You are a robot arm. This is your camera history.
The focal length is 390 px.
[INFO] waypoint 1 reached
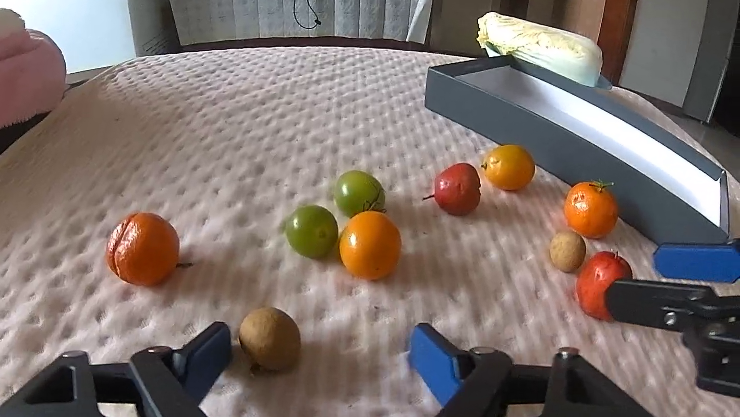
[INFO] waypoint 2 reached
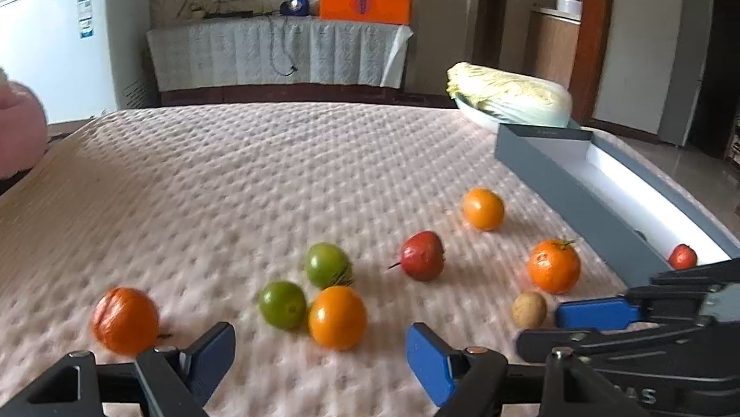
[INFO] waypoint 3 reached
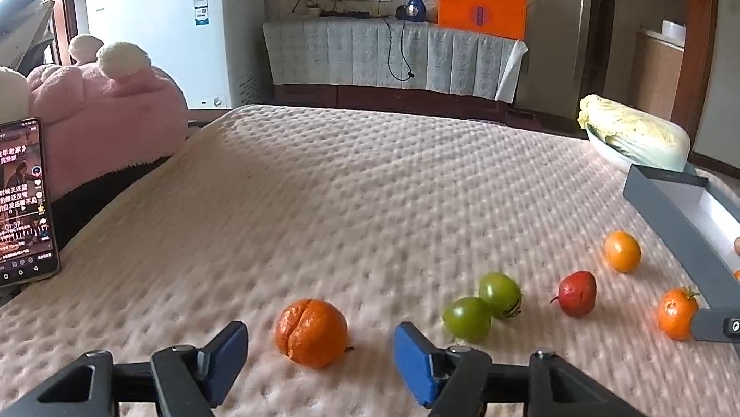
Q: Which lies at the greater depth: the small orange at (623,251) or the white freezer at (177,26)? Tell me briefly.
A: The white freezer is more distant.
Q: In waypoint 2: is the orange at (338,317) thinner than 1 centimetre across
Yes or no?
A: No
